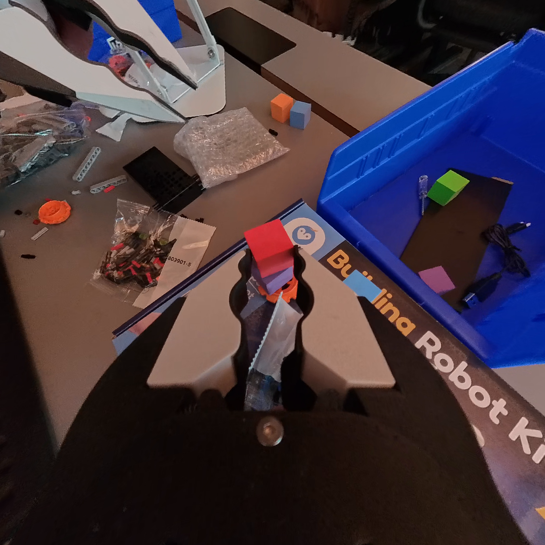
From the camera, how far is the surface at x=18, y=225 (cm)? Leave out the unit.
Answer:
33.4
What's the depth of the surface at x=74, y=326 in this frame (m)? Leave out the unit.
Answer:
0.266
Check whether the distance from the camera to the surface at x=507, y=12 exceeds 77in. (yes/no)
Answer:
no
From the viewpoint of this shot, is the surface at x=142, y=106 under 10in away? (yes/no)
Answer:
yes
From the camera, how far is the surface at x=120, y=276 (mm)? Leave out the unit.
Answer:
281
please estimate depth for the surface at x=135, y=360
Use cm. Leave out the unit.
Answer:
6.8
